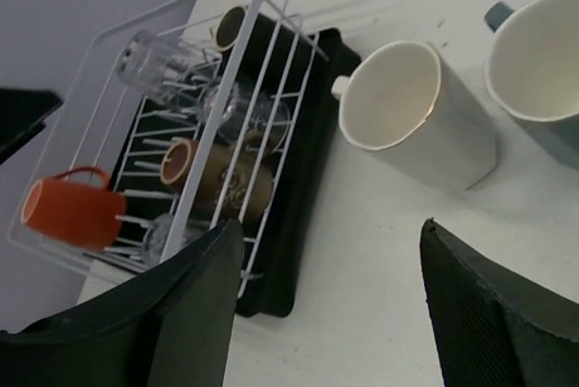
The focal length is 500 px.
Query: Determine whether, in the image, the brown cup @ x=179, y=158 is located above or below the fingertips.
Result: Above
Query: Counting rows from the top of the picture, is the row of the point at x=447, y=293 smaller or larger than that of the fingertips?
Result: Larger
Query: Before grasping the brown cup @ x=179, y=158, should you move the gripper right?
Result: No
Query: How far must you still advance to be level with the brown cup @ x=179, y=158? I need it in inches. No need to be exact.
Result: Roughly 7 in
